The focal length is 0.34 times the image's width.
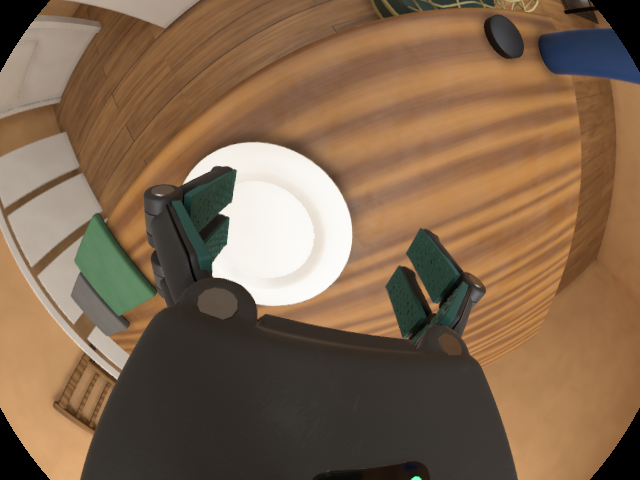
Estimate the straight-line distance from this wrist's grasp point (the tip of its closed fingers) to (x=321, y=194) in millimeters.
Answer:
118

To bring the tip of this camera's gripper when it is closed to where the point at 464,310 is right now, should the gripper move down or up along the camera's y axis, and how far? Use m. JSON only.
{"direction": "down", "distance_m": 0.028}

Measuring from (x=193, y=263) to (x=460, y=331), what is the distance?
0.084m

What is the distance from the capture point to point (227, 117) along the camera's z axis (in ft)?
0.676

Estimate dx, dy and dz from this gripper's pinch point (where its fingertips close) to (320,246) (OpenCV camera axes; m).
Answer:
(0.000, 0.011, 0.147)

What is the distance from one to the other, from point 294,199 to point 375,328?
0.938 feet

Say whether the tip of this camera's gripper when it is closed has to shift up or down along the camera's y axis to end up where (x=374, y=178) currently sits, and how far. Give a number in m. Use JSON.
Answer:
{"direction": "up", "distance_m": 0.069}

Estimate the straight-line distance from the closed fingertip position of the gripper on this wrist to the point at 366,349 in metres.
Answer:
0.093

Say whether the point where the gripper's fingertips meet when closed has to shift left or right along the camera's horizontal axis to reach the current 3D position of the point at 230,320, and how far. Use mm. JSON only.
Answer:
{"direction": "left", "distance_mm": 17}

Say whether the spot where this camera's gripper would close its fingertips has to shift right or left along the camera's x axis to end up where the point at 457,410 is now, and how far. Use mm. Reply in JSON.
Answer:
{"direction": "right", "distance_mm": 26}

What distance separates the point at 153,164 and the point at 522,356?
298.0cm

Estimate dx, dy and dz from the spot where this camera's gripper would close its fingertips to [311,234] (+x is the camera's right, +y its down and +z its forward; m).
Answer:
(-0.011, -0.004, 0.146)

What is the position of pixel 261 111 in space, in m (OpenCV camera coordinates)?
(-0.064, -0.141, 0.204)

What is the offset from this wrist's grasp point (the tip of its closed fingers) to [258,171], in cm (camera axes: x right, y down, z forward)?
(-6.8, -7.3, 9.6)

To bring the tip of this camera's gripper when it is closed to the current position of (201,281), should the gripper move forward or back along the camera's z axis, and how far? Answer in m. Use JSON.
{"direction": "back", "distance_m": 0.089}

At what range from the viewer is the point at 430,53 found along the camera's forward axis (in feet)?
0.522

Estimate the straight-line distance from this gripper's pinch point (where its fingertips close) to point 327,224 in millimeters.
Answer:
129

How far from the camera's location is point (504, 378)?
1330 mm

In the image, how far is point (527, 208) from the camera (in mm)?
247

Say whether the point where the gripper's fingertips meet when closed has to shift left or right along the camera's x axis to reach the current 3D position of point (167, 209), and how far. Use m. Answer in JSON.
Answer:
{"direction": "left", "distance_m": 0.051}
